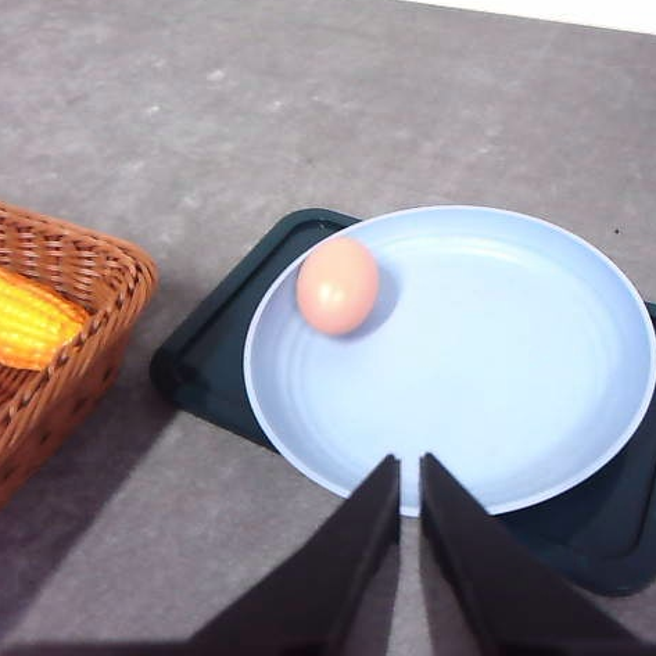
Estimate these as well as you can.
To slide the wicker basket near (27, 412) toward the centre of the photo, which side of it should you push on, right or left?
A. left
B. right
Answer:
A
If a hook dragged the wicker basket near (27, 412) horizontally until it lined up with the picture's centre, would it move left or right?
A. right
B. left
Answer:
A
